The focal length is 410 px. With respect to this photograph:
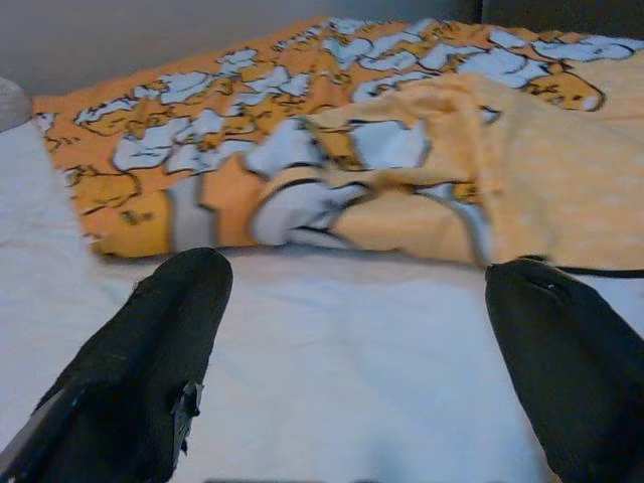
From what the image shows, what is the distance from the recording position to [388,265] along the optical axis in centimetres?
35.0

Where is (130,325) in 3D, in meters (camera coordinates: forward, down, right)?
(0.066, 0.013, -0.032)

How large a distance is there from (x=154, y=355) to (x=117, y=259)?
41.1 cm

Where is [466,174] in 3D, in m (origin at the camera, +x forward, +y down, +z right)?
(0.376, -0.066, 0.128)

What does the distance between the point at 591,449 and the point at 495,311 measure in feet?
0.120

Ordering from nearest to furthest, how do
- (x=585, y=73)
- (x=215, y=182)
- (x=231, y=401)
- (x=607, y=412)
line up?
(x=607, y=412) → (x=231, y=401) → (x=215, y=182) → (x=585, y=73)

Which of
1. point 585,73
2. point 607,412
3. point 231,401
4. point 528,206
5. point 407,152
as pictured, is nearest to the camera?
point 607,412

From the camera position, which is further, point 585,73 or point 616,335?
point 585,73

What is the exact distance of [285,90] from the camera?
2.416 feet

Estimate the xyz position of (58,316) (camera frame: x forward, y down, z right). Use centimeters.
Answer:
(37.7, 6.5, -25.0)

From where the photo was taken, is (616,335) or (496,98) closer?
(616,335)

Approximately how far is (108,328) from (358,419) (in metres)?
0.224

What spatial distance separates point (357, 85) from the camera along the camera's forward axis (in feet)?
2.313

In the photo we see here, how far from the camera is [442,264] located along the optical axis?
1.104 ft

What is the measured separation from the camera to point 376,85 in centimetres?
69.0

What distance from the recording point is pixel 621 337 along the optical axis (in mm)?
65

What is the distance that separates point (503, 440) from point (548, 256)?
0.131 meters

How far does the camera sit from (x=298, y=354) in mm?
303

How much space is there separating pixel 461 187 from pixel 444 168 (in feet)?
0.128

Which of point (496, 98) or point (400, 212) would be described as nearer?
point (400, 212)

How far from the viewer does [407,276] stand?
33.7cm

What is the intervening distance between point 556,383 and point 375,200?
0.291m

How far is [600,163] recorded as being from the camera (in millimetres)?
354
